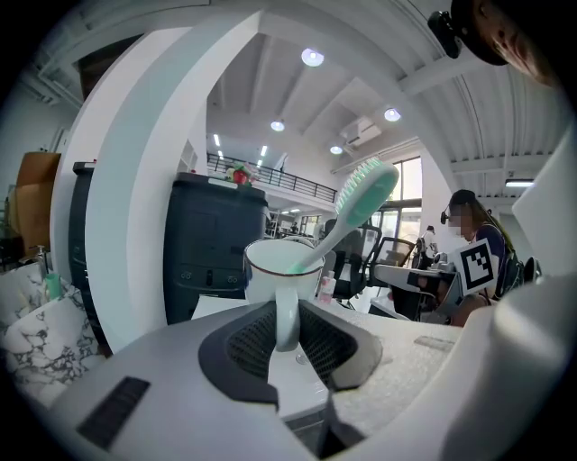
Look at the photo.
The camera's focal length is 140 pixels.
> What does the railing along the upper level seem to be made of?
Dark metal
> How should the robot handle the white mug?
Grip it gently by the handle and keep it upright so that nothing tips out.
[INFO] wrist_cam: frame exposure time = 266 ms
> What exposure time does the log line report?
The log line reports an exposure time of 266 ms.
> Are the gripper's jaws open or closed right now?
Partly open
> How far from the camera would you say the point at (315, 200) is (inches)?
263.7 in
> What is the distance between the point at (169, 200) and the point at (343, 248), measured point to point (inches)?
51.1 in
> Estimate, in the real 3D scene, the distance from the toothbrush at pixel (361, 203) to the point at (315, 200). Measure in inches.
272.5 in
